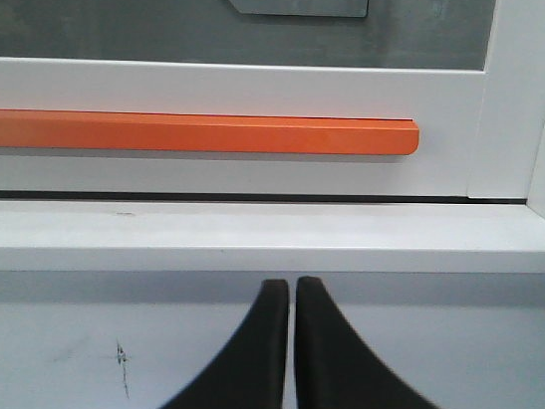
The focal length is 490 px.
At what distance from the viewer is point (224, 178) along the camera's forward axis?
0.398 m

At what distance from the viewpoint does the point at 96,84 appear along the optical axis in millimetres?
369

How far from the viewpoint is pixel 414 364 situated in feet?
1.234

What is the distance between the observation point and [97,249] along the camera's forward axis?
353mm

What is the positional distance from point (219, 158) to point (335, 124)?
93mm

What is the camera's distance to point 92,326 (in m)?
0.363

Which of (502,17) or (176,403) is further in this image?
(502,17)

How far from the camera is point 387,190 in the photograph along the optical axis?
15.96 inches

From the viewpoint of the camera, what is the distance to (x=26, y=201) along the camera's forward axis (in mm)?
392

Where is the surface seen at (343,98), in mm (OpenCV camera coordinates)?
(55, -82, 377)

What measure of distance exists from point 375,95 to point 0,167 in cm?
29.0

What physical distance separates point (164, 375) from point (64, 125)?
0.196 metres

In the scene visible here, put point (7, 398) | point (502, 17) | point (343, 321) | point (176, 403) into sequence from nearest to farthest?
point (176, 403)
point (343, 321)
point (502, 17)
point (7, 398)

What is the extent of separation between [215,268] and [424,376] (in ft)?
0.596

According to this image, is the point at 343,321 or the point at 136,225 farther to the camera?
the point at 136,225

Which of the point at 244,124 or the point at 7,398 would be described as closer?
the point at 244,124

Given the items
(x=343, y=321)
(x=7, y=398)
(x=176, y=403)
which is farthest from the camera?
(x=7, y=398)

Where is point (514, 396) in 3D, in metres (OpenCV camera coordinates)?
(0.199, 0.158, 0.408)

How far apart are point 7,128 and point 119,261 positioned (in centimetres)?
12.2

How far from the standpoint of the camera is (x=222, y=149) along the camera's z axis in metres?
0.372

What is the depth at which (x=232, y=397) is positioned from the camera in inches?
2.74

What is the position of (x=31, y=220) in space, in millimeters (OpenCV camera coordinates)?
(-175, 11, 372)

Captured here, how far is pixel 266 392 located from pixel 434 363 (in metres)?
0.345
